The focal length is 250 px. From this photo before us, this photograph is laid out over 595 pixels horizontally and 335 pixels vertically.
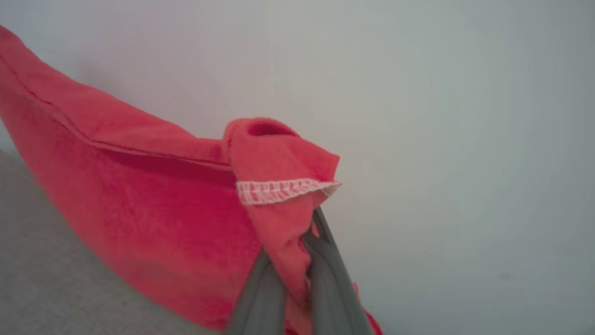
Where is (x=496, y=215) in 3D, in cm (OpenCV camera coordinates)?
(20.0, 4.8, 24.9)

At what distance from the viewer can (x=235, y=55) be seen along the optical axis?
290 millimetres

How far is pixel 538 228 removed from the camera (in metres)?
0.241

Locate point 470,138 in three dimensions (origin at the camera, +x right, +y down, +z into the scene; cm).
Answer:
(17.4, -2.9, 24.9)

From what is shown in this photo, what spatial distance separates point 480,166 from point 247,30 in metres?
0.292

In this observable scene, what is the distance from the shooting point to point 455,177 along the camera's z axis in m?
0.255

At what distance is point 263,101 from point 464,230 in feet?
0.833

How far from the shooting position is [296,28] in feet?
0.918

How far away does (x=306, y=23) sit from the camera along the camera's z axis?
0.278m

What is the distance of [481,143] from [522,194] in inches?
2.47

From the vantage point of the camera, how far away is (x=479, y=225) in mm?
252

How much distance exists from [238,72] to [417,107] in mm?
203

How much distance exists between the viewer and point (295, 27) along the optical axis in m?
0.280

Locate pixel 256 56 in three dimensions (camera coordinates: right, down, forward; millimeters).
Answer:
(-48, -128, 286)

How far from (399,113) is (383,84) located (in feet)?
0.117

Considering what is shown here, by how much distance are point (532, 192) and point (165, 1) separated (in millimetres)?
461

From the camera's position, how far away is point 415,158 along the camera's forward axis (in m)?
0.262

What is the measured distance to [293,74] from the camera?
0.919ft
